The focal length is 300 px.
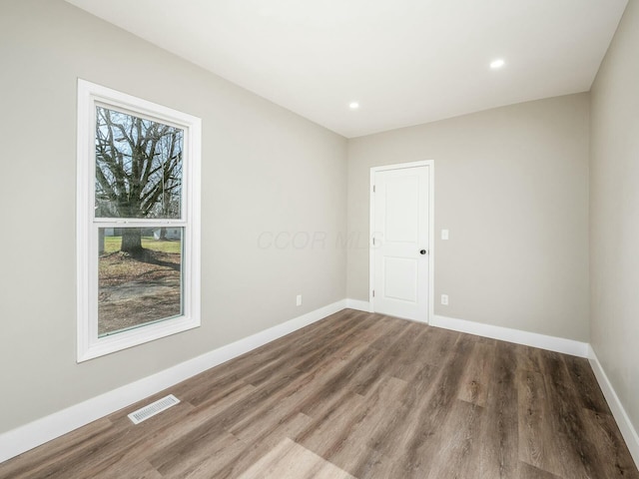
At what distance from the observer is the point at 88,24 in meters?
1.89

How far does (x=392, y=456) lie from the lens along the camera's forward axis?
1.66m

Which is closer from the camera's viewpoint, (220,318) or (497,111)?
(220,318)

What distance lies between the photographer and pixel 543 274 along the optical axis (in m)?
3.11

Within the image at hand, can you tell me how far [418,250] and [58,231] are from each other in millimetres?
3610

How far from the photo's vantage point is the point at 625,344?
5.84 feet

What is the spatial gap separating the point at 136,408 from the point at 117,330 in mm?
559

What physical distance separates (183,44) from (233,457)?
9.18 feet

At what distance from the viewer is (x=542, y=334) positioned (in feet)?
10.2

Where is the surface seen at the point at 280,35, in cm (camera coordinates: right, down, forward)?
(-28, -147, 212)

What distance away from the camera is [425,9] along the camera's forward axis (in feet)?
6.07

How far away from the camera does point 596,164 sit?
2.57m

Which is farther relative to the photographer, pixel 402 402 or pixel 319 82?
pixel 319 82

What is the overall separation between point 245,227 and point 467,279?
8.76 feet

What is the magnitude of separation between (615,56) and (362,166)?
9.02 ft

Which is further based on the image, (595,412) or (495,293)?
(495,293)

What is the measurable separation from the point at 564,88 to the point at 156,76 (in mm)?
3642

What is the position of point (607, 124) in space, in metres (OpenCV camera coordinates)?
(2.17, -0.87, 2.23)

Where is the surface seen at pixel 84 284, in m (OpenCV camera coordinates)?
(-1.51, 0.29, 1.89)

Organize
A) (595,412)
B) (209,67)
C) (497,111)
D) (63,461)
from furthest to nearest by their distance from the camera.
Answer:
(497,111)
(209,67)
(595,412)
(63,461)

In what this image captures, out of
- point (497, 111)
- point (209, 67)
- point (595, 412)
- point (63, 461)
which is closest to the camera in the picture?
point (63, 461)

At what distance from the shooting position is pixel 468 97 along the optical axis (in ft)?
10.0

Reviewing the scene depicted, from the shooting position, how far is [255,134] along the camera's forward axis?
9.96 ft
